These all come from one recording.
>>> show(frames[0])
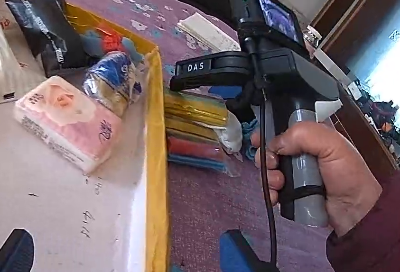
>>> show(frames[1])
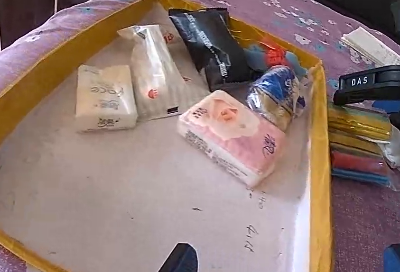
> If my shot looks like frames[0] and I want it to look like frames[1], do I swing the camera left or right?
left
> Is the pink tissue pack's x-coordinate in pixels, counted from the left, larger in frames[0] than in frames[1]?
no
